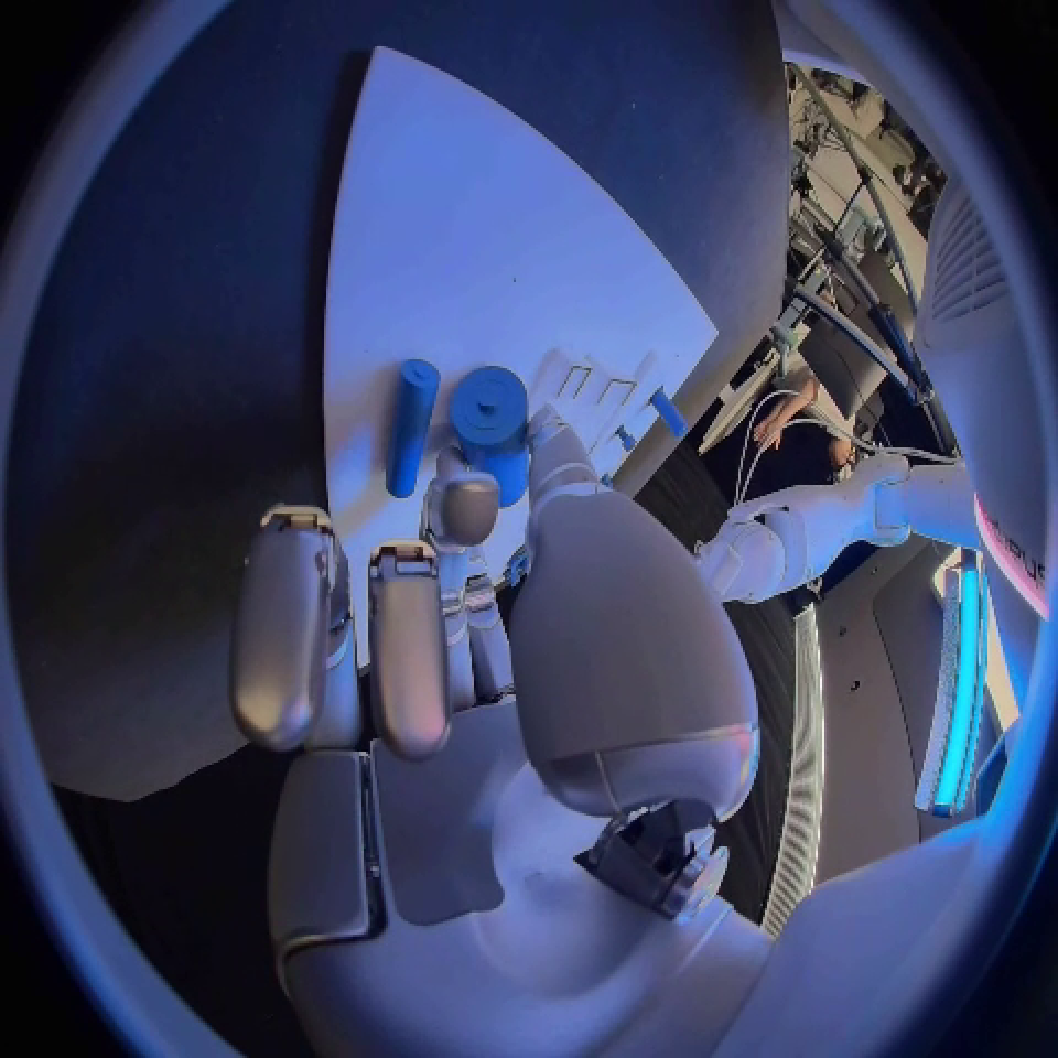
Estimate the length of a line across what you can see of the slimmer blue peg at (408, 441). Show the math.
Real span ~ 5.0 cm
Edge pixels: (399, 497), (422, 360)
Span in pixels = sqrt((422 - 399)**2 + (497 - 360)**2) = 139 px
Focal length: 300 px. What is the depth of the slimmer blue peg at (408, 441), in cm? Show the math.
Depth = focal length * real span / span in pixels = 300 * 5.0 / 139 = 10.8 cm
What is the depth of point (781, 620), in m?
1.893
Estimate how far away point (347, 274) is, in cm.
6.2
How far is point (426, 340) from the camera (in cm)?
9.5
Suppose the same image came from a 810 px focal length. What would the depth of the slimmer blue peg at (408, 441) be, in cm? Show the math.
Depth = focal length * real span / span in pixels = 810 * 5.0 / 139 = 29.1 cm
